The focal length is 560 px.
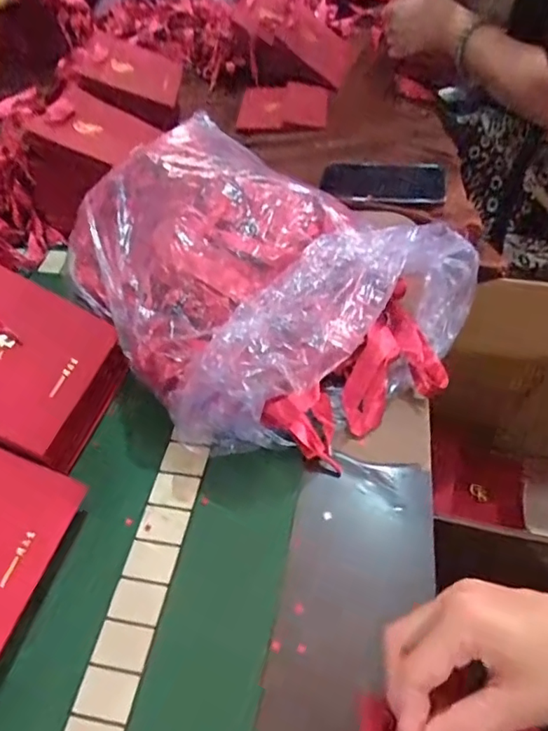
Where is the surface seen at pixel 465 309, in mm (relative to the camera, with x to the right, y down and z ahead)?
(180, -52, 522)

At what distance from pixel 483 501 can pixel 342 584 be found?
0.605 meters

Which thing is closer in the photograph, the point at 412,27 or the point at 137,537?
the point at 137,537

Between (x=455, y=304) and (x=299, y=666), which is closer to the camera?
(x=299, y=666)

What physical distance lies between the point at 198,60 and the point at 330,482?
950mm

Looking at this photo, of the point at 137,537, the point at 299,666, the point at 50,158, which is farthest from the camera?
the point at 50,158

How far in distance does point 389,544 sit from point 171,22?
3.568 feet

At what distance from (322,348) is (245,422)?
0.089 meters

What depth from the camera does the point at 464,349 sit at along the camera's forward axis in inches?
34.23

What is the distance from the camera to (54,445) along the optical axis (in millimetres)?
463

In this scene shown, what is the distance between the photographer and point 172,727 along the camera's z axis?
0.366 m

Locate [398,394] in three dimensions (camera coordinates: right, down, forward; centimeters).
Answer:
(11.6, 2.7, 52.1)

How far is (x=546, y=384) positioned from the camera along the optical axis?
34.90 inches

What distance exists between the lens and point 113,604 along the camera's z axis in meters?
0.421

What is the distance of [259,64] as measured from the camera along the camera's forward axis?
1.005 meters

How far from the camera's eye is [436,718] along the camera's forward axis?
0.930 ft

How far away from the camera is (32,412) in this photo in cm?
46.6

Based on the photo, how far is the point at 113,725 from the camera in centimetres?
37.0

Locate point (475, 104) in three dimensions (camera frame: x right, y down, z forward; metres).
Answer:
(0.347, -0.450, 0.960)

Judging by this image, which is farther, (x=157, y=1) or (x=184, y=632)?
(x=157, y=1)

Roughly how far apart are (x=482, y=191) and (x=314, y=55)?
0.362m

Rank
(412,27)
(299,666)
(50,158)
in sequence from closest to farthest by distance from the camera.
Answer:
(299,666)
(50,158)
(412,27)

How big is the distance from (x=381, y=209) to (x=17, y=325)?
0.438 meters
